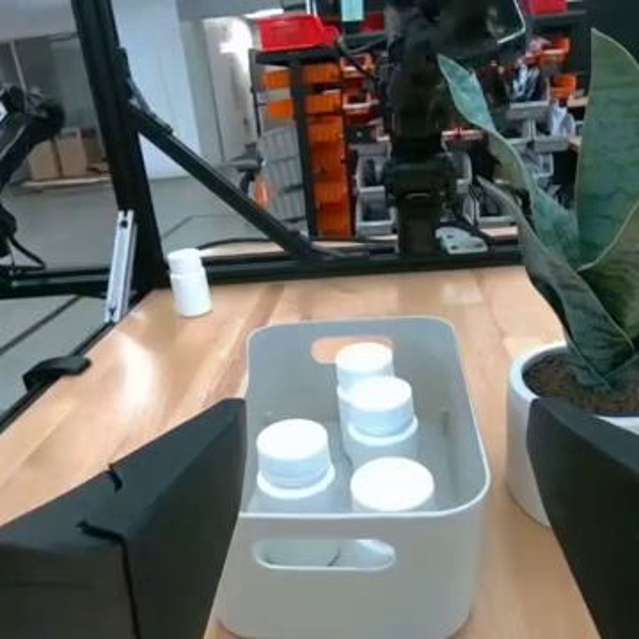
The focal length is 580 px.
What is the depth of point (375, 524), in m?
0.219
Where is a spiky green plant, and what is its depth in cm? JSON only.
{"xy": [636, 258], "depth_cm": 23.1}
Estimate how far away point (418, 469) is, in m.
0.256
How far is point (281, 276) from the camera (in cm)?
74.8
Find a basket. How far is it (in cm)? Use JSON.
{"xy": [403, 600], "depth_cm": 23.8}
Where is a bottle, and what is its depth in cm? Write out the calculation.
Position in the image: (187, 267)
Edges: (183, 249), (195, 315)
Apparent size = sqrt((195 - 183)**2 + (315 - 249)**2) = 67 px
Real size ~ 7.7 cm
Distance = focal length * real size / apparent size = 580 * 7.7 / 67 = 66.7 cm
